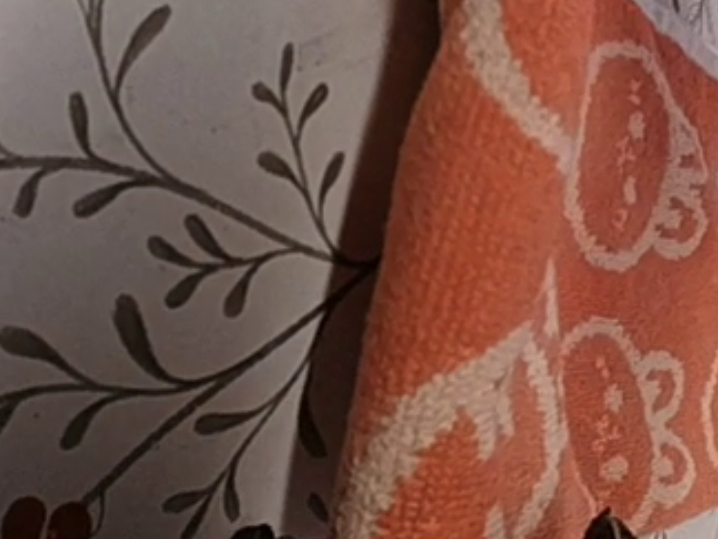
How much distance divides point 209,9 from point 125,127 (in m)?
0.021

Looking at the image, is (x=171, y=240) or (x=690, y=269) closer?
(x=171, y=240)

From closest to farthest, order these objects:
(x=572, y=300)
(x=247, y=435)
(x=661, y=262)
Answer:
(x=247, y=435) < (x=572, y=300) < (x=661, y=262)

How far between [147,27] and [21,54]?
1.8 cm

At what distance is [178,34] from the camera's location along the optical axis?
0.315ft

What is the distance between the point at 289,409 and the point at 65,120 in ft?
0.174

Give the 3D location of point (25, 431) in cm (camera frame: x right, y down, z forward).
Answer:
(-4.0, 2.0, 8.5)

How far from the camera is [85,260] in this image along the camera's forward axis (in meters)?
0.090

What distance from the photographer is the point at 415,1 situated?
126mm

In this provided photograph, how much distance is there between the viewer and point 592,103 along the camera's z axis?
0.458 feet

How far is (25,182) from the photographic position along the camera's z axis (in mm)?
84

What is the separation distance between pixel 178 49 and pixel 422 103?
0.112 feet

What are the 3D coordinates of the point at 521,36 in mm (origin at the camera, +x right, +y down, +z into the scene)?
(19, -27, 82)

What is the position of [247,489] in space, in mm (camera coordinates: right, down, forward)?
(-17, 32, 108)

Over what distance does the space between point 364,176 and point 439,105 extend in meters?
0.037

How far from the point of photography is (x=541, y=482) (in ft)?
0.328

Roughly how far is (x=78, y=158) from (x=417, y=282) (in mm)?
44

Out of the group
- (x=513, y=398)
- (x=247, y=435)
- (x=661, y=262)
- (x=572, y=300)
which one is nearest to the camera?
(x=513, y=398)

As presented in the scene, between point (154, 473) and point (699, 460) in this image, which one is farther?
point (699, 460)

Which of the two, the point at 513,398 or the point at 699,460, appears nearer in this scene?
the point at 513,398

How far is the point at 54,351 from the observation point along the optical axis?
3.44 inches

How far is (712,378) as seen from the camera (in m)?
0.184

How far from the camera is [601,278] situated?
14.6 centimetres
